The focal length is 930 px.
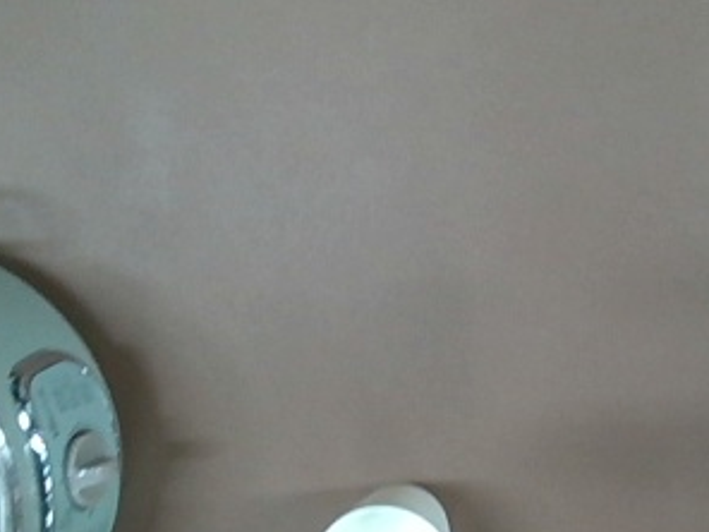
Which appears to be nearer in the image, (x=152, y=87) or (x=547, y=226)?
(x=547, y=226)

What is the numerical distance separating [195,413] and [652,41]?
34.5 centimetres

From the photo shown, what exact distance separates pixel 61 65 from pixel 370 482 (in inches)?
11.97

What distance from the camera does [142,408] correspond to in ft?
1.91

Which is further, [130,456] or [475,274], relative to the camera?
[130,456]

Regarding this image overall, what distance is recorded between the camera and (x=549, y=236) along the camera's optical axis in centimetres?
53.5

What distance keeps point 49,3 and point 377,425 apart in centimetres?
30.9

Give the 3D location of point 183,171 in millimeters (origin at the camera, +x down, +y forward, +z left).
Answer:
(-53, 570, 98)

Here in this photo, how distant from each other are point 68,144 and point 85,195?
0.03 meters

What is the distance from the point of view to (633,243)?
527 mm

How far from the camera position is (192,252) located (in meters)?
0.57

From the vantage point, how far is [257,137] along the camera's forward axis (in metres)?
0.56

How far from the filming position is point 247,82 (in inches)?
22.09

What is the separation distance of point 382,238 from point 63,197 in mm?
191

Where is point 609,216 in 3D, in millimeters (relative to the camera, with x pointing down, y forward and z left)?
(-28, 529, -147)

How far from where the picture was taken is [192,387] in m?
0.57

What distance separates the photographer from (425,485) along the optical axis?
55.3 cm

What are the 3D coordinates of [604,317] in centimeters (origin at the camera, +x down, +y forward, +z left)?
(3.0, 53.1, -14.7)

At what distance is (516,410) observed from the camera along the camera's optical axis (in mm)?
542

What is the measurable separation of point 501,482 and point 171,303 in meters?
0.23

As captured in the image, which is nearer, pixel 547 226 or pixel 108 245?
pixel 547 226
